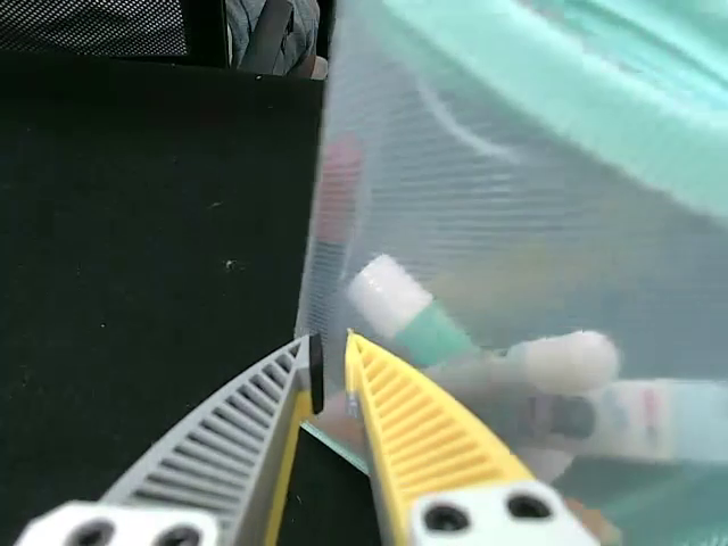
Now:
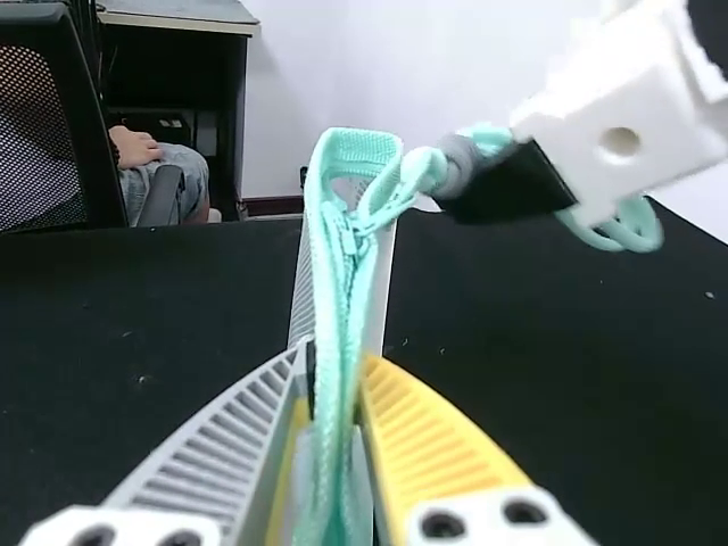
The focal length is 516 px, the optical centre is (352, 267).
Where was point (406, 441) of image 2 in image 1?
on the gripper
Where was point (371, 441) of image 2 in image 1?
on the gripper
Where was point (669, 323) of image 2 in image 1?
out of view
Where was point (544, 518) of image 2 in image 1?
on the gripper
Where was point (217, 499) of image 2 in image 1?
on the gripper
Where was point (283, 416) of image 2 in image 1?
on the gripper
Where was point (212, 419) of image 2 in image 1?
on the gripper
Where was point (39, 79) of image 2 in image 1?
out of view
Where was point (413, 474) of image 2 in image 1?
on the gripper
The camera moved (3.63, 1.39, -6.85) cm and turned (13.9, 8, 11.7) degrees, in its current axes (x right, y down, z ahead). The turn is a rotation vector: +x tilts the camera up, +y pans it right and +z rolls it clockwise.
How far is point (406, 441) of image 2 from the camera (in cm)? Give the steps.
Same point in image 1: it moves with the camera, so can't triangulate
Estimated depth ≈ 9.7 cm
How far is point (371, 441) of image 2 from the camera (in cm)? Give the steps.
Same point in image 1: it moves with the camera, so can't triangulate
Estimated depth ≈ 10.1 cm
